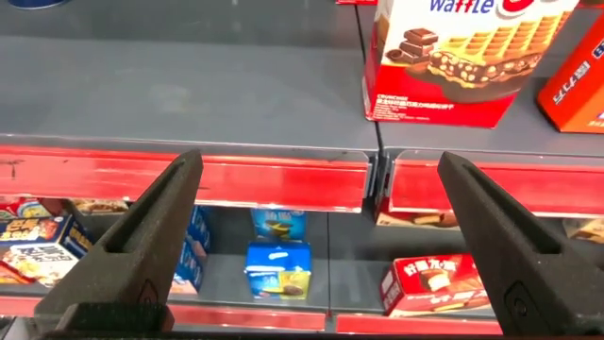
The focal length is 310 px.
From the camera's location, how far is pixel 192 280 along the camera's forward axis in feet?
1.785

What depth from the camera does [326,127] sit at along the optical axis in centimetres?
24.4

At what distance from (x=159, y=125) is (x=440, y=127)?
22.1 centimetres

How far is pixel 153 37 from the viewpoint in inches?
12.85

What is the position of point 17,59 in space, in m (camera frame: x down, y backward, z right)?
(-0.107, -0.298, -0.276)

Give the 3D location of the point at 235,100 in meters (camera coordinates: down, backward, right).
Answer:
(-0.059, -0.263, -0.056)

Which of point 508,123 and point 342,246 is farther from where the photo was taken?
point 342,246

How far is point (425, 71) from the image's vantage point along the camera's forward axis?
208 millimetres

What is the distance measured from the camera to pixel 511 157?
0.738 feet

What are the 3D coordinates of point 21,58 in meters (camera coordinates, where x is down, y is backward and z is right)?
(-0.110, -0.301, -0.274)

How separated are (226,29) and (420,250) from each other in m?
0.545

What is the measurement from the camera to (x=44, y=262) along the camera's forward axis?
51.1 cm

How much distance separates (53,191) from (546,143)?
0.390 metres

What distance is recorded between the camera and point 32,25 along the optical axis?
33.9 cm

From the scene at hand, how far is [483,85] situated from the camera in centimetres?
21.2

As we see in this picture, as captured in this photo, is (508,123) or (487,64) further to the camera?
(508,123)

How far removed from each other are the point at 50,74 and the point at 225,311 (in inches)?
18.28

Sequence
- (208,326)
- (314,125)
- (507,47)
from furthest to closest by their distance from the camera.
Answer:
(208,326), (314,125), (507,47)

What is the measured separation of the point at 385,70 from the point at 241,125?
11.5 cm

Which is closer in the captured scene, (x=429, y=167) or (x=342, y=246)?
(x=429, y=167)

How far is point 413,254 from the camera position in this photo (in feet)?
2.055

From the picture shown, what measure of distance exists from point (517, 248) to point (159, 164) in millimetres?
224

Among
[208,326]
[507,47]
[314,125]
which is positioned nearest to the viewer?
[507,47]
